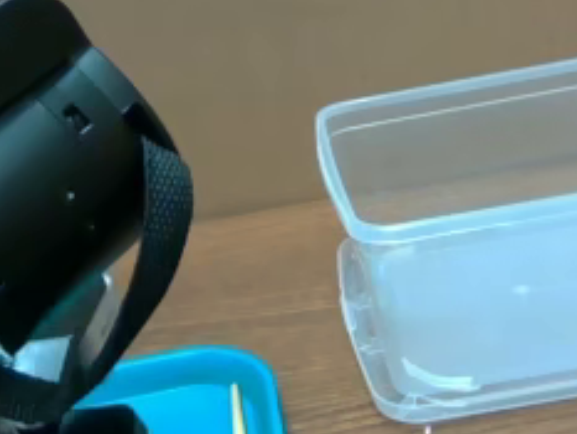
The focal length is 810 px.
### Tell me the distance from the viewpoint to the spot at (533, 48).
59.6 centimeters

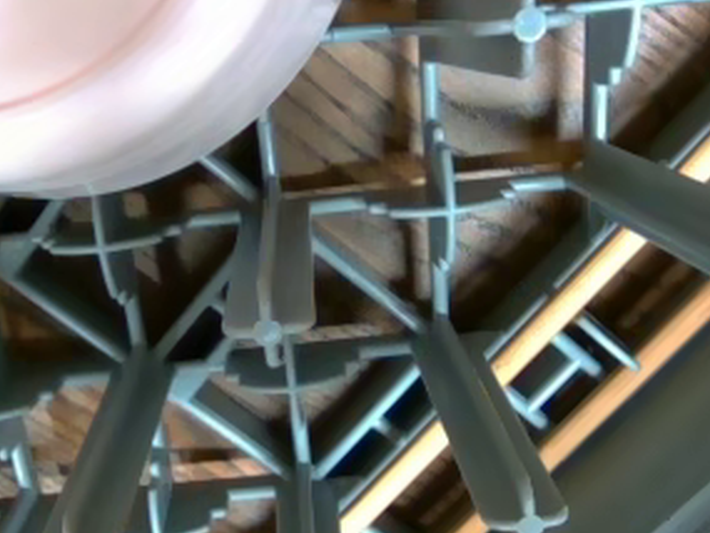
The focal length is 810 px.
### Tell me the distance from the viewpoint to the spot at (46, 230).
18.2 centimeters

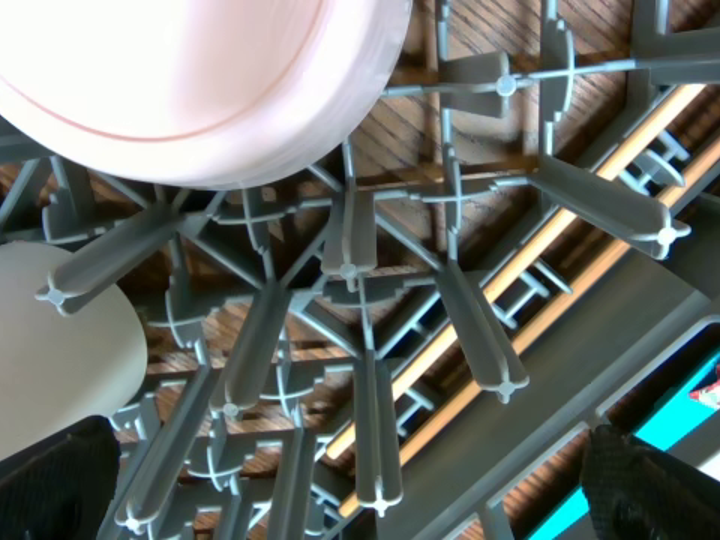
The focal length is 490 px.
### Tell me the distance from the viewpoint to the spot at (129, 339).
17.7 centimeters

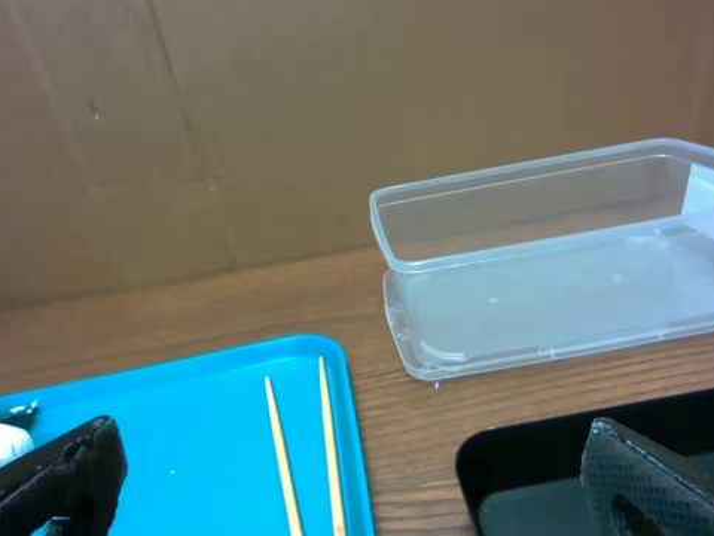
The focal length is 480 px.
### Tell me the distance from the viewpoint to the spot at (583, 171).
49.3 centimeters

